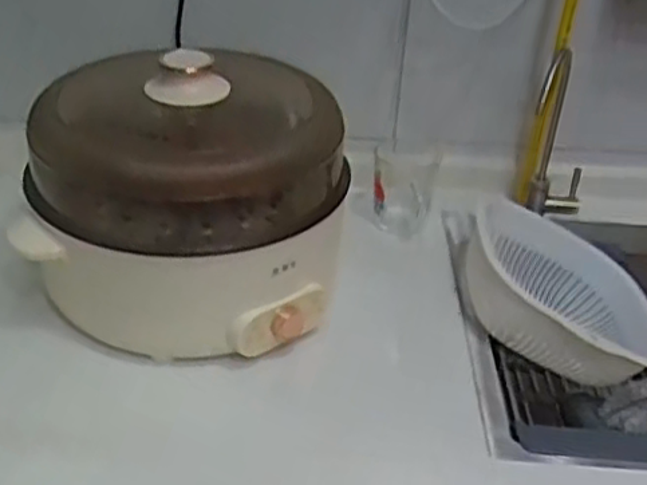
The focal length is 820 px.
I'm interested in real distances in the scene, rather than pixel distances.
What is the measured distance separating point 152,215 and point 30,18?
557 mm

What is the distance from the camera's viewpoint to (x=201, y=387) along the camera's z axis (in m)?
0.867

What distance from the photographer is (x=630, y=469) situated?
0.766 m

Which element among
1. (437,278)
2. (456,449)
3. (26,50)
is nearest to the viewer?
(456,449)

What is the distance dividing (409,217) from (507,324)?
0.306 m

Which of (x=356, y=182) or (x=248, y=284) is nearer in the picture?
(x=248, y=284)

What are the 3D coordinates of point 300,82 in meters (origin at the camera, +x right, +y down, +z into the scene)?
(-0.028, -0.196, 1.005)

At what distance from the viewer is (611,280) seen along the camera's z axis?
1081 mm

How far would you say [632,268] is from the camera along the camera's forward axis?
112.7 cm

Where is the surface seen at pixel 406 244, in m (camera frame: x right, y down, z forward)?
(0.115, 0.003, 1.150)

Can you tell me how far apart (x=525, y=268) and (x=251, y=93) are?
405 mm

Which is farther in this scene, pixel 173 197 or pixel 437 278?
pixel 437 278

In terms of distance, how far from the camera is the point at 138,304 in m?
0.835

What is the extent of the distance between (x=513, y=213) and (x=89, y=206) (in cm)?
56.2

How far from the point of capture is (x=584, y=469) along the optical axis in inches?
30.40

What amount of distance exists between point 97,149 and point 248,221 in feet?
0.573

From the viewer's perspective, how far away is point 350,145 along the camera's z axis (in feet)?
3.919

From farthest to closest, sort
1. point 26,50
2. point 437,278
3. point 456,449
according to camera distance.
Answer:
point 26,50
point 437,278
point 456,449

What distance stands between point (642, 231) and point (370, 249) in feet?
1.340

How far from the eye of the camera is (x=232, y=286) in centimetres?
81.5

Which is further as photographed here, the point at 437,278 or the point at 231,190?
the point at 437,278

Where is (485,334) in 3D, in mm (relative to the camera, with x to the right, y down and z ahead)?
(185, 105, 949)

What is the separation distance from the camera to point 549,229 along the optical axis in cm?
112.6
